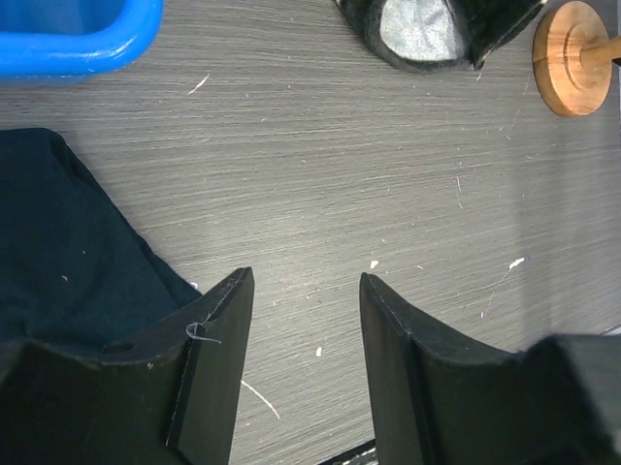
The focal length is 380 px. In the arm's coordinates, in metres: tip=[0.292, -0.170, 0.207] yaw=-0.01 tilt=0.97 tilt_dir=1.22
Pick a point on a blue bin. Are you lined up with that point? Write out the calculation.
Blue bin: pixel (54, 41)
Going straight down, the gripper lands at: (206, 253)
Gap right in the image ≈ -0.093 m
Gap up in the image ≈ 0.102 m
Image right, in the arm's axes = (cos(yaw), sin(yaw)) = (cos(-0.01), sin(-0.01)) = (1.000, -0.010)
Image up, in the arm's axes = (-sin(yaw), cos(yaw)) = (0.010, 1.000)
Move = gap right · image right + gap up · image up = -0.093 · (1.000, -0.010) + 0.102 · (0.010, 1.000) = (-0.092, 0.103) m
Goal = tip + move = (0.292, -0.170) + (-0.092, 0.103) = (0.200, -0.067) m
Distance to move = √((-0.092)² + 0.103²) = 0.138 m
Lined up (within 0.02 m)? 0.138 ≥ 0.02, so no
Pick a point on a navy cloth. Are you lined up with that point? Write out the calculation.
Navy cloth: pixel (84, 283)
Going straight down, the gripper lands at: (206, 253)
Gap right in the image ≈ -0.089 m
Gap up in the image ≈ -0.020 m
Image right, in the arm's axes = (cos(yaw), sin(yaw)) = (cos(-0.01), sin(-0.01)) = (1.000, -0.010)
Image up, in the arm's axes = (-sin(yaw), cos(yaw)) = (0.010, 1.000)
Move = gap right · image right + gap up · image up = -0.089 · (1.000, -0.010) + (-0.020) · (0.010, 1.000) = (-0.089, -0.019) m
Goal = tip + move = (0.292, -0.170) + (-0.089, -0.019) = (0.203, -0.189) m
Distance to move = √((-0.089)² + (-0.019)²) = 0.091 m
Lined up (within 0.02 m)? 0.091 ≥ 0.02, so no
